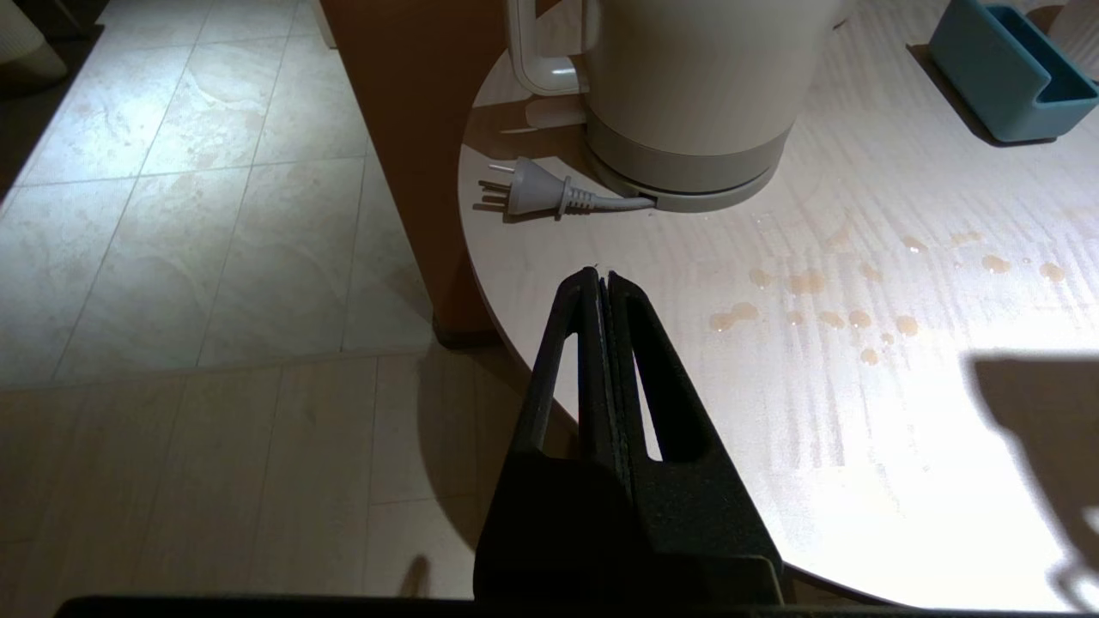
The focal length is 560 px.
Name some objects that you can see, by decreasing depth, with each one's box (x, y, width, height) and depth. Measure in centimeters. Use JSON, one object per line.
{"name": "teal plastic container", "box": [929, 0, 170, 142], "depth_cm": 37.9}
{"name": "gray kettle base", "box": [583, 144, 195, 69], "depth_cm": 37.7}
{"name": "beige electric kettle", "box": [506, 0, 347, 211], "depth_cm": 31.0}

